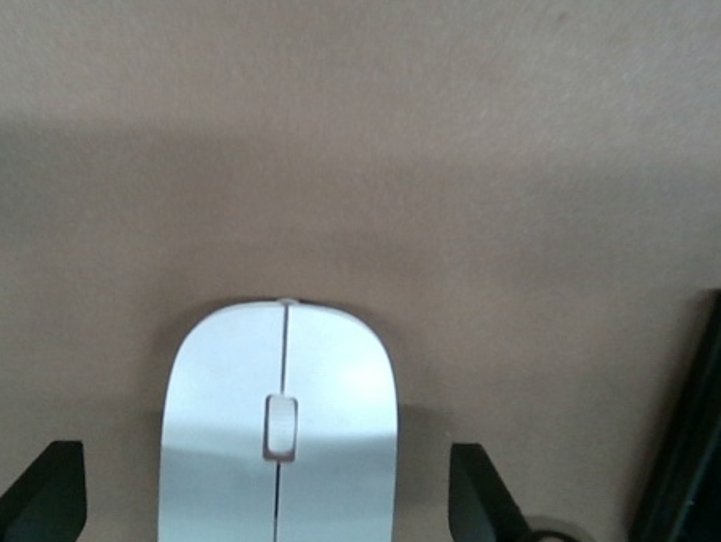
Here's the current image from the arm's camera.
Operator: Can you tell how far the surface at (x=85, y=24) is from the camera?
Robot: Somewhere near 13.8 centimeters.
Operator: how far apart the surface at (x=157, y=116) and the surface at (x=85, y=24)
Robot: Straight line: 2.7 centimeters.
Operator: Estimate the distance from the camera to the surface at (x=74, y=414).
Robot: It's about 16.0 centimeters away.
Operator: Between the surface at (x=74, y=414) and the surface at (x=503, y=255), how far is it?
Robot: roughly 12.0 centimeters
